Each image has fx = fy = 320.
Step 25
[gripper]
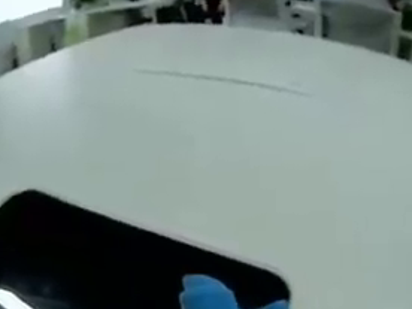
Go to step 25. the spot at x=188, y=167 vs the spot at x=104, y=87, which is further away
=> The spot at x=104, y=87.
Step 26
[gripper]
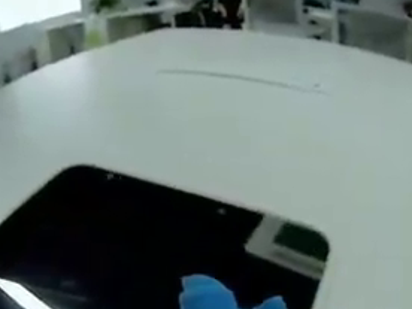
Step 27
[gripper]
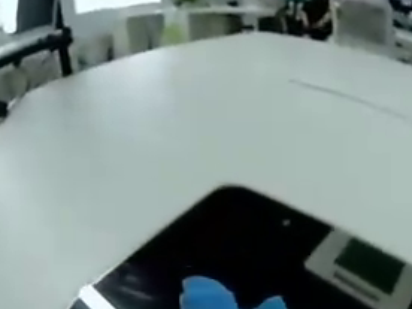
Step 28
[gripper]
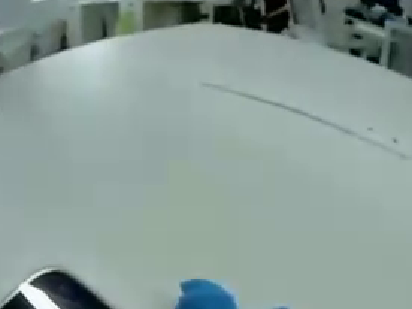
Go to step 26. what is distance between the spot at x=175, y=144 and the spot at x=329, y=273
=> The distance is about 19.0 cm.
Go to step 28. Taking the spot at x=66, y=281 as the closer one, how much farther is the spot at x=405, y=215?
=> Around 7.4 cm, I think.
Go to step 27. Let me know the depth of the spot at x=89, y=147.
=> The camera is 32.2 cm from the spot at x=89, y=147.
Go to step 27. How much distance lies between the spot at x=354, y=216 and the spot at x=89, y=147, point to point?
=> roughly 26.3 cm
